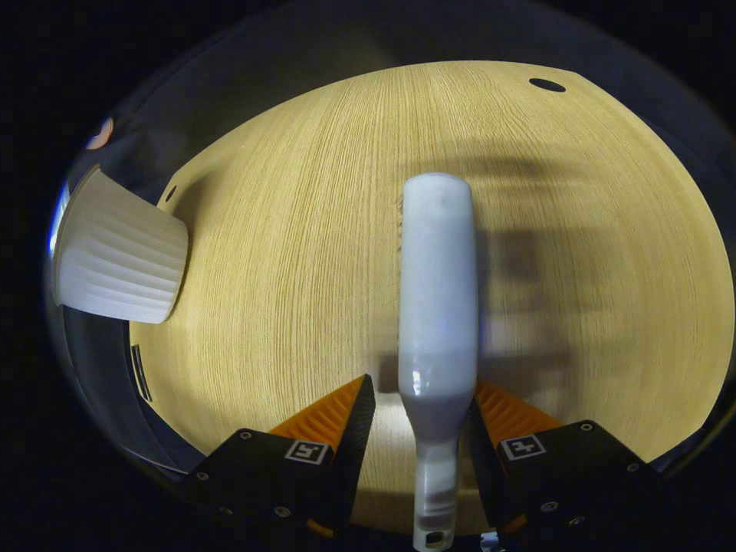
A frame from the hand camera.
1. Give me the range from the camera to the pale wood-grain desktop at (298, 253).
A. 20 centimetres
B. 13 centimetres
A.
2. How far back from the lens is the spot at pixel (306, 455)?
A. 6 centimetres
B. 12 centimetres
A.
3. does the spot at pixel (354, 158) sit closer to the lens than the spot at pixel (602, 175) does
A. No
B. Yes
A.
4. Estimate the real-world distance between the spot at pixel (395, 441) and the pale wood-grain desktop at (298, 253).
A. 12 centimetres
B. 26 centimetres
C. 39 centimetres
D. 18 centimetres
D.
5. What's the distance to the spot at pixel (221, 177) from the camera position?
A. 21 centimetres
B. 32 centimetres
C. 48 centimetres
B.
